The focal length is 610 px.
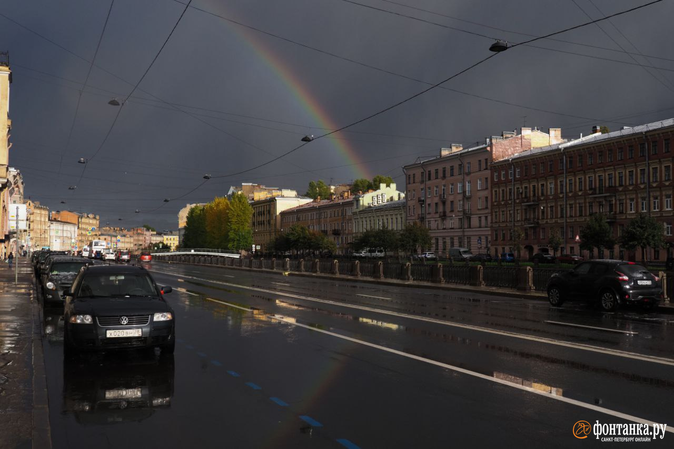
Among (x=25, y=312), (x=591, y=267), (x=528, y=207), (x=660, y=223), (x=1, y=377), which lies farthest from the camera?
(x=528, y=207)

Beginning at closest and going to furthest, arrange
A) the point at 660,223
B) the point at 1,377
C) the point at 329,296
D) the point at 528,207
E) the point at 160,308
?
the point at 1,377 < the point at 160,308 < the point at 329,296 < the point at 660,223 < the point at 528,207

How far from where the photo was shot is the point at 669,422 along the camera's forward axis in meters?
5.99

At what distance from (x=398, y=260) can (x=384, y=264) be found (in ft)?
107

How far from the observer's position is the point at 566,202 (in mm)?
71438

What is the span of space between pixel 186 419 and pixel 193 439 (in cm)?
69

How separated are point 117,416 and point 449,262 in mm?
55724

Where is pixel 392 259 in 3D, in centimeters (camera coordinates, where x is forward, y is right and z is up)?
(7375, 676, -429)

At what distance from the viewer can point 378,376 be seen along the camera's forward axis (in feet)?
26.8

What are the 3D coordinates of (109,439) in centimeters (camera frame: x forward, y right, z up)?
(561, -210, -199)

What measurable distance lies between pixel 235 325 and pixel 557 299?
11060 millimetres

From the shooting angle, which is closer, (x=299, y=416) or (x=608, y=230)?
(x=299, y=416)

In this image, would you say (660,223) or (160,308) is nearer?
(160,308)

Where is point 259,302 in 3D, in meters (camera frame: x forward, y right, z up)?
(20.47, -2.62, -2.63)

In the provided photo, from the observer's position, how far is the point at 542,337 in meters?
12.2

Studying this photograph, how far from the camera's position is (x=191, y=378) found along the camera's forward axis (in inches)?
324

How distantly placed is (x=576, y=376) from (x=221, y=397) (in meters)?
4.74

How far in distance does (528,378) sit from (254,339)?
557 cm

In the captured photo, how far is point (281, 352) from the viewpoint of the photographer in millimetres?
10117

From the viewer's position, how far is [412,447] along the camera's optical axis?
207 inches

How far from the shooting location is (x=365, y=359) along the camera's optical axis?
9438 mm

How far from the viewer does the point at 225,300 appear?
21203mm

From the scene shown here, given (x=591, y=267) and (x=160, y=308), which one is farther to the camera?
(x=591, y=267)
